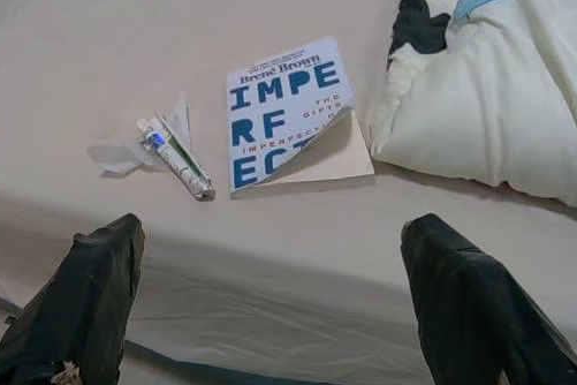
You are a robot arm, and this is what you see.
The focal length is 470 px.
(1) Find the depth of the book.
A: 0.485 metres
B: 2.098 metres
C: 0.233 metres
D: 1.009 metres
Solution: A
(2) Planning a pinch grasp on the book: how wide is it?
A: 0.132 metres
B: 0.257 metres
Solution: A
